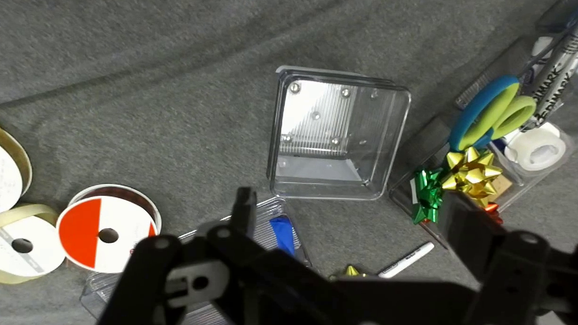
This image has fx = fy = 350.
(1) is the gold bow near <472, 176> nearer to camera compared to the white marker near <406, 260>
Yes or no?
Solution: yes
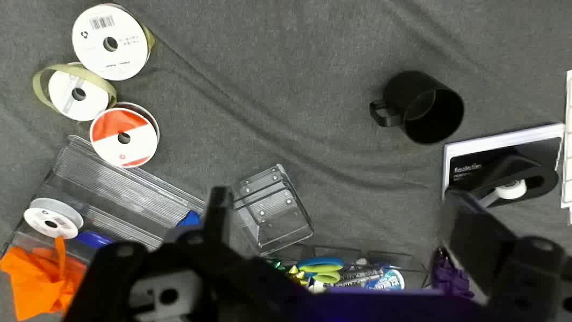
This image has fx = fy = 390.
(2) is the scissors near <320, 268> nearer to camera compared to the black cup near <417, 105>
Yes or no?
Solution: no
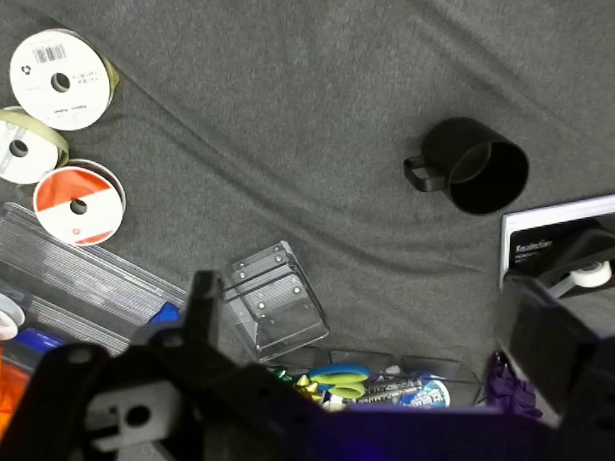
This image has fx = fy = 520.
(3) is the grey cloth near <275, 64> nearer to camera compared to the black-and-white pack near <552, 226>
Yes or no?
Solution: yes
